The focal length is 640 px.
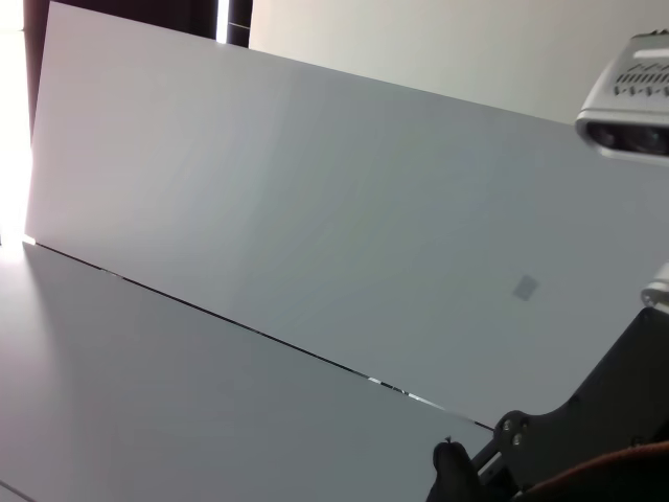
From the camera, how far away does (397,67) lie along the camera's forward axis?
2.11 m

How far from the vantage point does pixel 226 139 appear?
0.90m

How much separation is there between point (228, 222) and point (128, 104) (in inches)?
9.14

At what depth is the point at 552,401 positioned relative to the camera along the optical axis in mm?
802

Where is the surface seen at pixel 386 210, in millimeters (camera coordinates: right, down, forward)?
(77, -58, 840)

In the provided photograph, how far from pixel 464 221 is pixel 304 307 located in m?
0.26

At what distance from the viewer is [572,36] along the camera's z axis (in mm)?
1886

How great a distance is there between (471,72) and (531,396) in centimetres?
143.7

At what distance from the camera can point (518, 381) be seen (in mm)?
814

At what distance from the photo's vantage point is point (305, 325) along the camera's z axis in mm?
920

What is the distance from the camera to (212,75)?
892mm

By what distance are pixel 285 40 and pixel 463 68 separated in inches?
25.51

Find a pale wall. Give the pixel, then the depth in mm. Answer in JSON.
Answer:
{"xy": [345, 209], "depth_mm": 861}

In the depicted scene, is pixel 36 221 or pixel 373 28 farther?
pixel 373 28

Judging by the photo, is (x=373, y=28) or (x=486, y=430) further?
(x=373, y=28)

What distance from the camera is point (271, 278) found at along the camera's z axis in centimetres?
92.6

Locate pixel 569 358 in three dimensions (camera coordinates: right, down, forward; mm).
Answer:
(296, 127, 787)

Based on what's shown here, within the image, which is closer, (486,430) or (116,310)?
(486,430)
